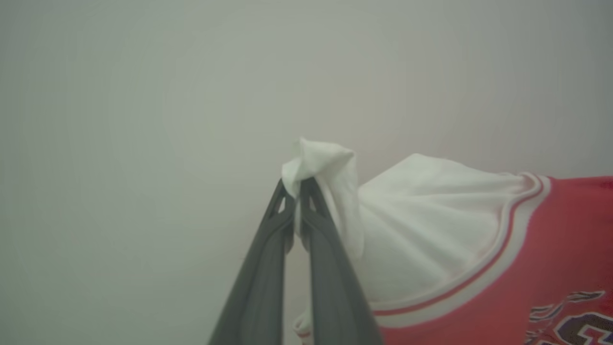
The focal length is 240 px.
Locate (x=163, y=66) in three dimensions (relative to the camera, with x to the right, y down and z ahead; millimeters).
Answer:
(-170, -117, 279)

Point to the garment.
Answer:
[479,249]

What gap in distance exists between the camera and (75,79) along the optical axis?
0.855 ft

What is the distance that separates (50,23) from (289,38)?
0.913 feet

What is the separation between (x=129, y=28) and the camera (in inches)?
10.52

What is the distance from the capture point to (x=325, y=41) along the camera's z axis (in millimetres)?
310

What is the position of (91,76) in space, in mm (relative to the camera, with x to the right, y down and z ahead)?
(-248, -102, 264)

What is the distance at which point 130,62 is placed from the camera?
0.272 metres

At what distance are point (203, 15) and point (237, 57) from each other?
0.202 feet

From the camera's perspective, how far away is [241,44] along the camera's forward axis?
29.1 centimetres

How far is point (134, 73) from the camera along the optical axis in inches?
10.76

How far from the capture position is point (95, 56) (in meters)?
0.264

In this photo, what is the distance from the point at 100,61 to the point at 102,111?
0.191 ft

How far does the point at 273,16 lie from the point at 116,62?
19.6 cm

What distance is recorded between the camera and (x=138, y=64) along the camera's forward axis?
274 mm
